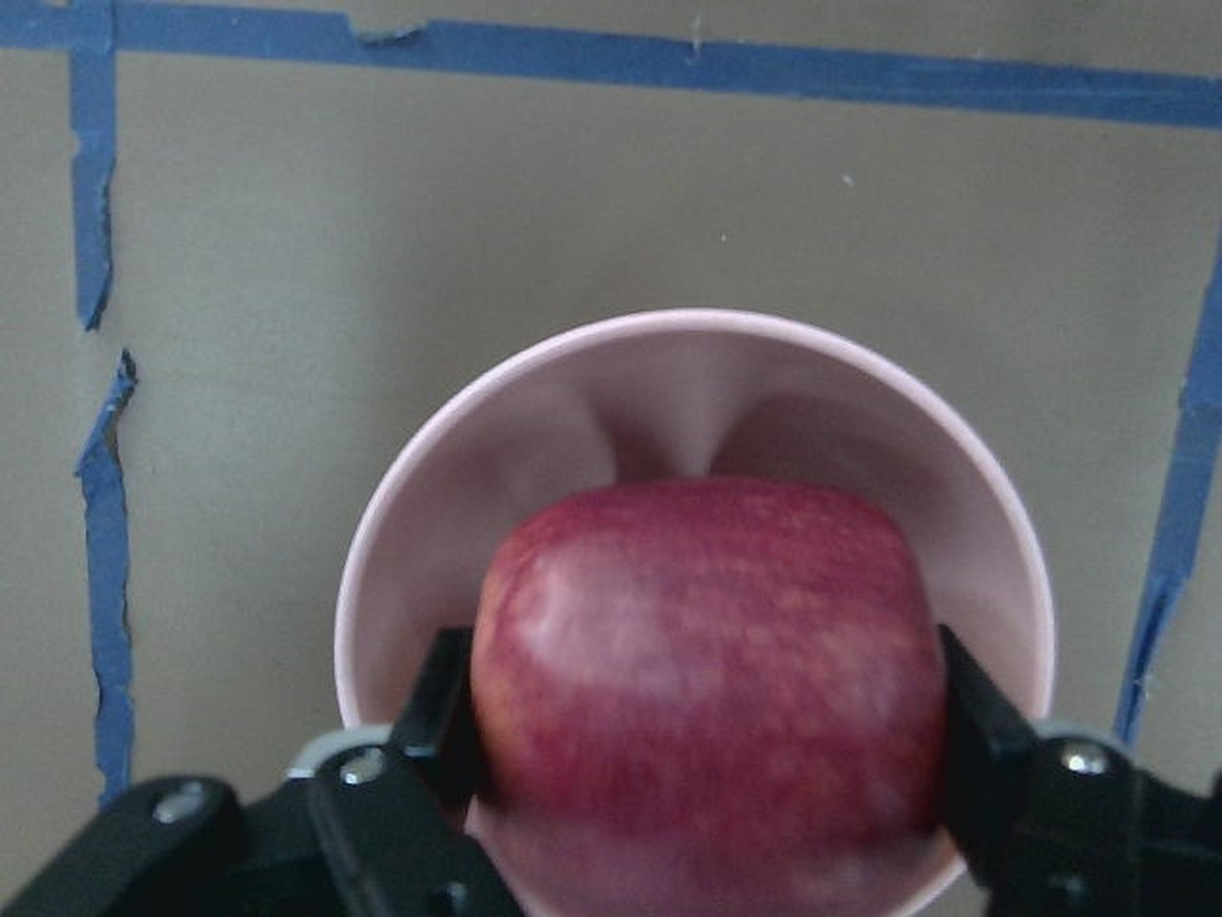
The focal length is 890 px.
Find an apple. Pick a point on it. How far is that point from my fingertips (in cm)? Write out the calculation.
Where the fingertips would meet: at (690, 671), depth: about 15.9 cm
Apple: at (711, 673), depth: about 11.8 cm
Ahead = object depth - fingertip depth = 11.8 - 15.9 = -4.1 cm
Right of the fingertips: about 0.0 cm
Down from the fingertips: about -1.0 cm
Total distance = sqrt(ahead^2 + right^2 + down^2) = sqrt((-4.1)^2 + 0.0^2 + (-1.0)^2) = 4.2 cm
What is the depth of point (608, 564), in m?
0.127
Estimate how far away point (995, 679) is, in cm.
15.3
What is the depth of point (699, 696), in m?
0.117
